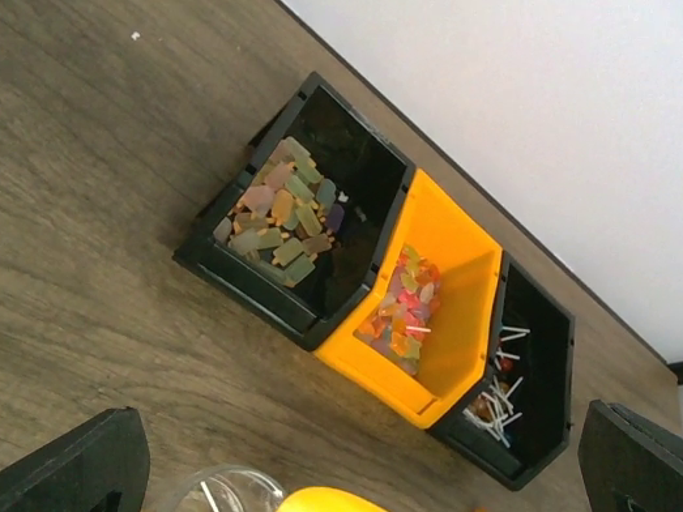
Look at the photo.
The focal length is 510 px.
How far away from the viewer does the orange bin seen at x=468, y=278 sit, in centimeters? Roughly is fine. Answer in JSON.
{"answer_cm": 48}
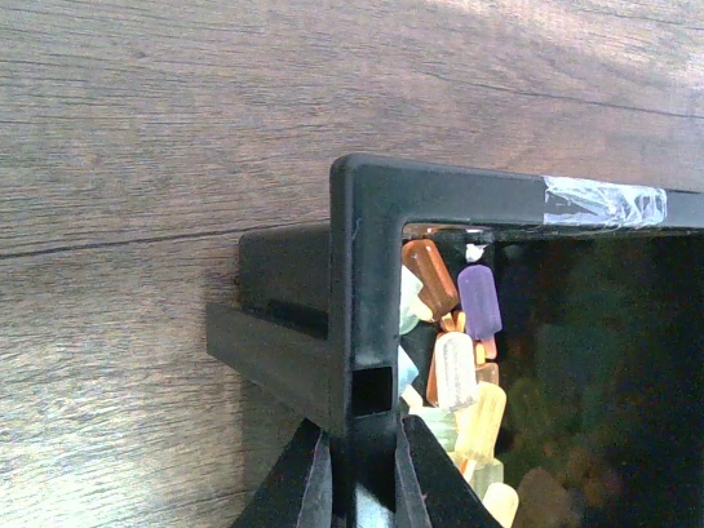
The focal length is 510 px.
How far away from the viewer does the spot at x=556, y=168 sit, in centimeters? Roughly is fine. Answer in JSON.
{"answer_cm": 22}
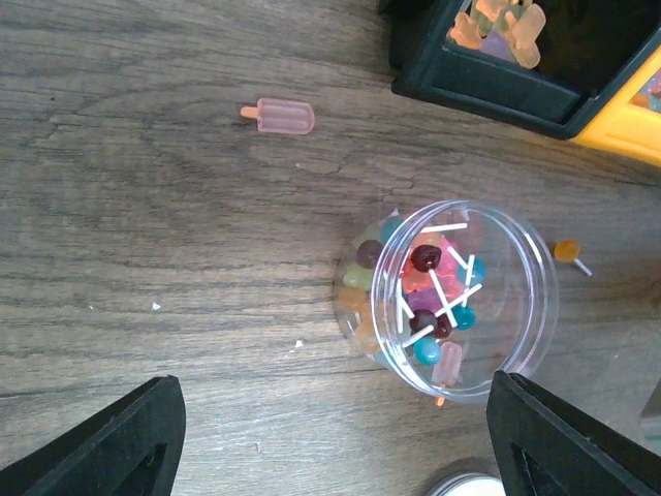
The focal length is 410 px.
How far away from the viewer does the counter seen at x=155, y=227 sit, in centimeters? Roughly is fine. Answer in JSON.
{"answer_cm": 17}
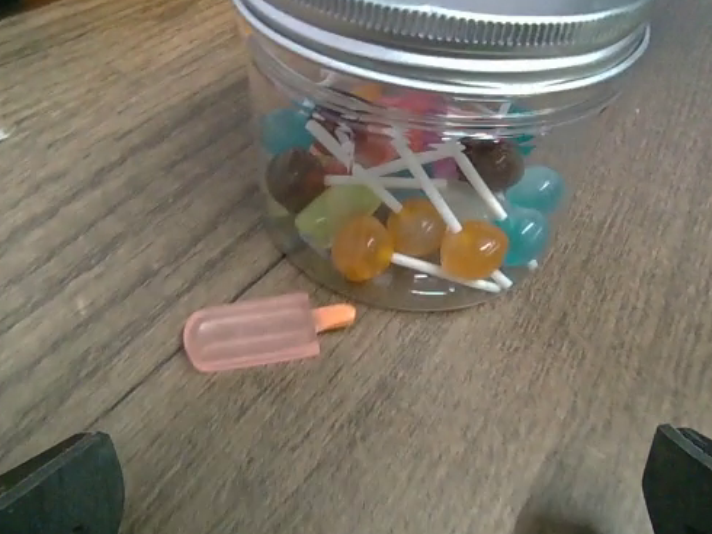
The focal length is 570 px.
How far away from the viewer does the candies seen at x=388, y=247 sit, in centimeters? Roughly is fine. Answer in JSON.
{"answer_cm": 12}
